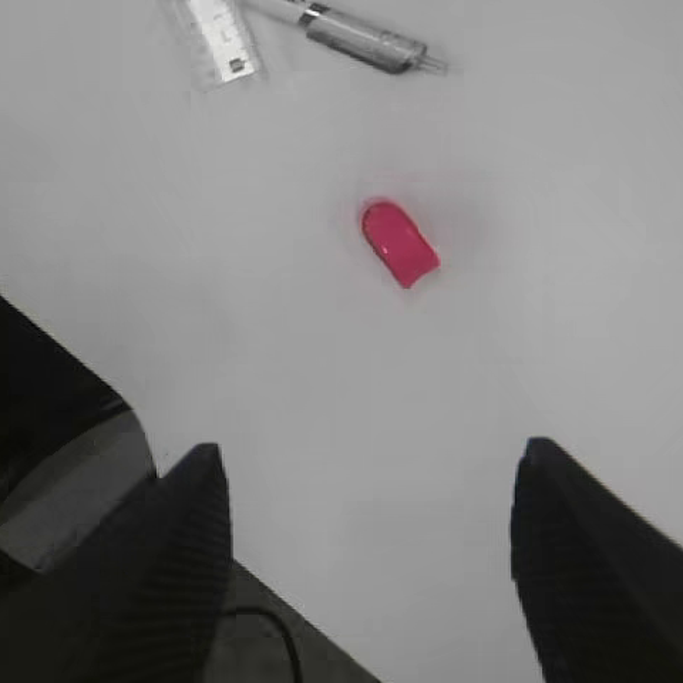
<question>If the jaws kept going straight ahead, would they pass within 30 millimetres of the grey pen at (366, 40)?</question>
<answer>no</answer>
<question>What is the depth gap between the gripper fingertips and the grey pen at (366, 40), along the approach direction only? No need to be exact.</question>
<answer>208 millimetres</answer>
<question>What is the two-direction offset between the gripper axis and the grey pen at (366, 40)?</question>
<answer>3 millimetres right; 57 millimetres up</answer>
